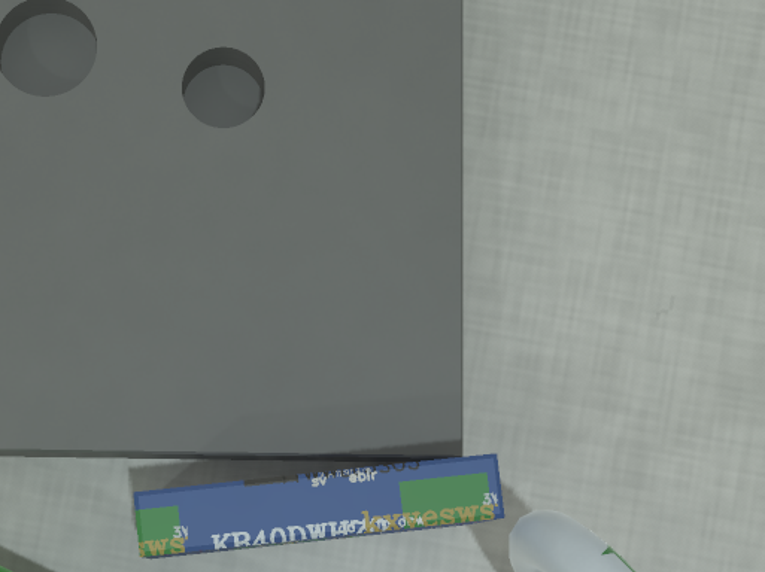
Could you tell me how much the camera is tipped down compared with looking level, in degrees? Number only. 80
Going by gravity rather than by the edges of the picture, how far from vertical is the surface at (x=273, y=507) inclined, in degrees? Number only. 90
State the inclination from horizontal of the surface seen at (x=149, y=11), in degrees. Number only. 0
